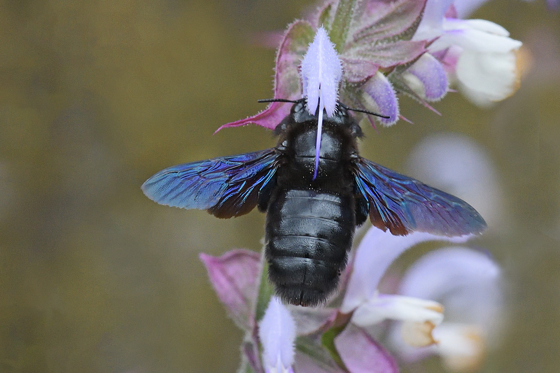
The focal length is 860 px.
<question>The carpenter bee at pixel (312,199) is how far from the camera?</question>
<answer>10.3 centimeters</answer>
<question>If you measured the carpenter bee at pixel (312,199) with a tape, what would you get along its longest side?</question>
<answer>4.1 centimeters</answer>
